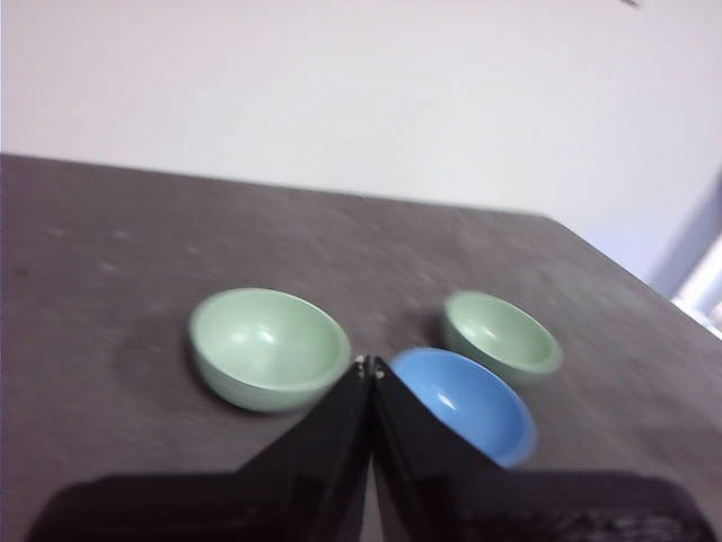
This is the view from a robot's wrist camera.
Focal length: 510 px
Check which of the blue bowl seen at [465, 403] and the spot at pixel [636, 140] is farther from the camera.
spot at pixel [636, 140]
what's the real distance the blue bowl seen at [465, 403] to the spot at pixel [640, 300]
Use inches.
25.1
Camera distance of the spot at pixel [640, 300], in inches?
39.2
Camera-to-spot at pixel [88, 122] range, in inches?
28.2
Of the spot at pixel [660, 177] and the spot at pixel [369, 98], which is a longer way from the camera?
spot at pixel [660, 177]
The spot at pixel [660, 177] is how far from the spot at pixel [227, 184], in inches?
42.6
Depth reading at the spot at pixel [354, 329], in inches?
24.2
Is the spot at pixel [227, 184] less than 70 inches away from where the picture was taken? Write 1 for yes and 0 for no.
1
